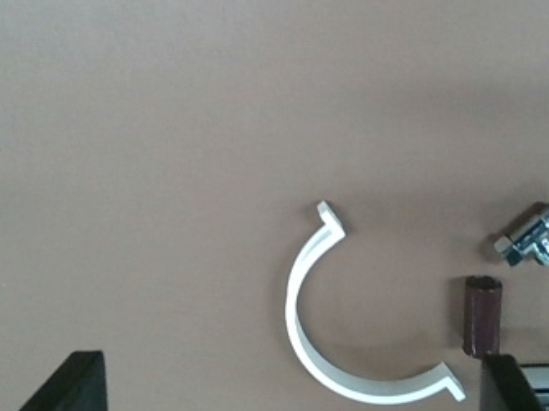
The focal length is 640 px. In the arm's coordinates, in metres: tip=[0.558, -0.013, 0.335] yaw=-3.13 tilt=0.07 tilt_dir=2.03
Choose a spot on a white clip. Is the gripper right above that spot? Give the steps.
White clip: at (372, 392)
Spot straight below the gripper: (306, 163)
Gap right in the picture ≈ 0.050 m
Gap up in the picture ≈ -0.192 m
Picture right, in the arm's axes = (cos(yaw), sin(yaw)) = (cos(-3.13), sin(-3.13)) = (-1.000, -0.012)
Picture up, in the arm's axes = (-sin(yaw), cos(yaw)) = (0.012, -1.000)
Move = gap right × picture right + gap up × picture up = 0.050 × (-1.000, -0.012) + (-0.192) × (0.012, -1.000) = (-0.052, 0.191) m
Target = tip + move = (0.558, -0.013) + (-0.052, 0.191) = (0.506, 0.178) m
Length of the move = √((-0.052)² + 0.191²) = 0.198 m
Lined up (within 0.02 m)? 0.198 ≥ 0.02, so no
